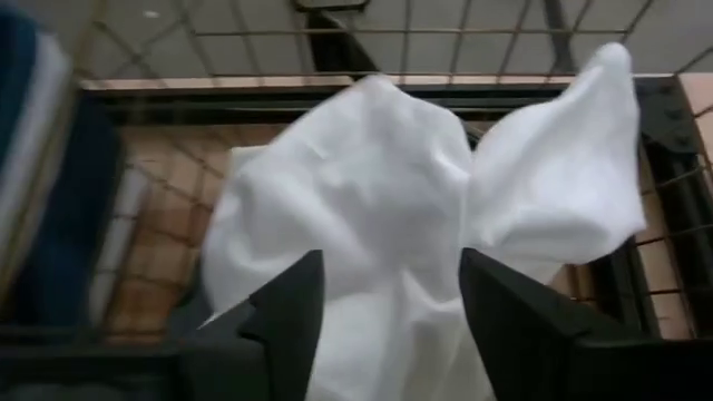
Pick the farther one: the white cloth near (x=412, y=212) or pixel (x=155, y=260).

pixel (x=155, y=260)

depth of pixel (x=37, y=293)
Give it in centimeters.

around 16.0 centimetres

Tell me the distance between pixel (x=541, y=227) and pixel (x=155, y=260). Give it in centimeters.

around 23.8 centimetres

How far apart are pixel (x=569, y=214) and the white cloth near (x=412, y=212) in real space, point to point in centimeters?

around 5.9 centimetres

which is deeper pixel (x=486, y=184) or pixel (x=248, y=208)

pixel (x=248, y=208)

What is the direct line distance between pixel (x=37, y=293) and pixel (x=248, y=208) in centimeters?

around 10.2 centimetres

